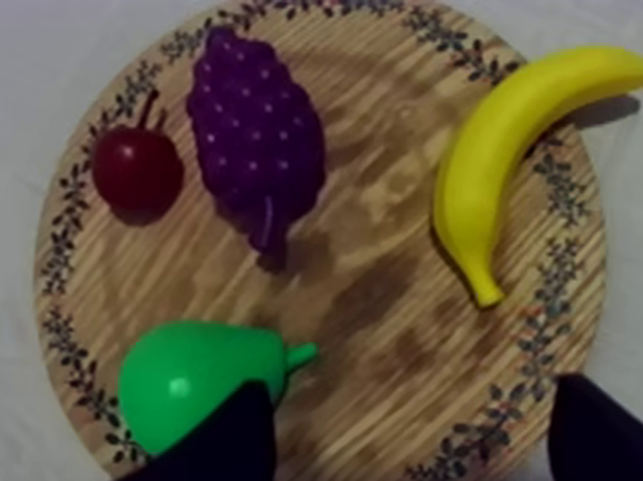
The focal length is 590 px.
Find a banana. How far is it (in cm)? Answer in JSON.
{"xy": [503, 154], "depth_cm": 28.4}
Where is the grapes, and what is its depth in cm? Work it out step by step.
Position in the image: (257, 124)
Endpoints: (199, 159), (323, 131)
Span in the image = √((323 - 199)² + (159 - 131)²) = 127 px
Physical span ≈ 6.6 cm
Depth = focal length × physical span / span in the image = 590 × 6.6 / 127 = 30.7 cm
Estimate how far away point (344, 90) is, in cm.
34.0
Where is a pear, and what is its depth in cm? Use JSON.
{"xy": [188, 382], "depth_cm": 24.7}
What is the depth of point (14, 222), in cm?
34.0
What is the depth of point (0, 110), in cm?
36.1
